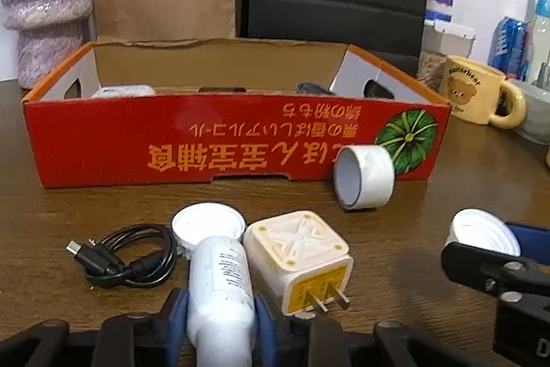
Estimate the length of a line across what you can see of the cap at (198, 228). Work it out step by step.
True span ≈ 4.2 cm
Edges: (175, 237), (240, 213)
Span in the image = √((240 - 175)² + (237 - 213)²) = 69 px
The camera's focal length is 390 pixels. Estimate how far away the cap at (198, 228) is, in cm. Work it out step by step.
Depth = focal length × true span / span in the image = 390 × 4.2 / 69 = 23.7 cm
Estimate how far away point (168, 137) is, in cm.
26.4
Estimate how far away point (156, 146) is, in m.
0.267
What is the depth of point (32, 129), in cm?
24.8
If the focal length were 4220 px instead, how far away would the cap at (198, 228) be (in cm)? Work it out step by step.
Depth = focal length × true span / span in the image = 4220 × 4.2 / 69 = 256.9 cm
